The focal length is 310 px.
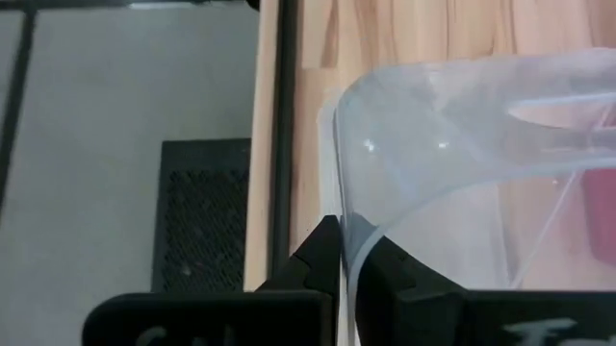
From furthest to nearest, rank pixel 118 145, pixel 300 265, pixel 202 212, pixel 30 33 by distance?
pixel 30 33, pixel 118 145, pixel 202 212, pixel 300 265

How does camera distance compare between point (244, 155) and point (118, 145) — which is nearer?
point (244, 155)

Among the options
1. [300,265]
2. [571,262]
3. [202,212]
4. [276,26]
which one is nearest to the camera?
[300,265]

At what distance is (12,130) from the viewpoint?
1.407m

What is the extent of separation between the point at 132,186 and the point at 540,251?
4.510ft

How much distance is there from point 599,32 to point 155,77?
1.476 m

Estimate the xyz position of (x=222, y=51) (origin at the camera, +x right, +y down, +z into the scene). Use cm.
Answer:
(-38.9, -55.1, 137.0)

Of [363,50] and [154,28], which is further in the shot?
[154,28]

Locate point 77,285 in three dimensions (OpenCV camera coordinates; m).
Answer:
(-0.926, 0.436, 1.223)

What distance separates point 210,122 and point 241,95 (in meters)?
0.172

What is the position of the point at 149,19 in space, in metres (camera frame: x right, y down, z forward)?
(-0.755, -0.733, 1.445)

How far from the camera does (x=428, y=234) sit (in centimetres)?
30.8

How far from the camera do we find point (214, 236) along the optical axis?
610mm

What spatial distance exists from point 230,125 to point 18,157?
38.57 inches

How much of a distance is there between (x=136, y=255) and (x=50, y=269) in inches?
14.69

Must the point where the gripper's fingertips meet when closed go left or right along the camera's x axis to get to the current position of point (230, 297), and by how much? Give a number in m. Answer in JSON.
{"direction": "left", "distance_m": 0.019}

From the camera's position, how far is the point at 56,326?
1.201 metres

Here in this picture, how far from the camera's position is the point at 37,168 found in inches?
53.18

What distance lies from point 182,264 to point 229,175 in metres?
0.197

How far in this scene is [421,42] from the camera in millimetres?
350

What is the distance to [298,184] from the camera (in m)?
0.334

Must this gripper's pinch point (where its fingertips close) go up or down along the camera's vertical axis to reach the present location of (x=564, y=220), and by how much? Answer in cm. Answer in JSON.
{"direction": "down", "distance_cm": 2.4}

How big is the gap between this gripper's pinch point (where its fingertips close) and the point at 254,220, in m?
0.230

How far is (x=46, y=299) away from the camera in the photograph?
1227 mm

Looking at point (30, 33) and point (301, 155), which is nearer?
point (301, 155)

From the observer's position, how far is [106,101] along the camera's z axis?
4.535 feet

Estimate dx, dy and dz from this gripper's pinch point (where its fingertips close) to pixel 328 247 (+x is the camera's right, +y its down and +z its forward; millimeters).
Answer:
(-6, -1, -30)
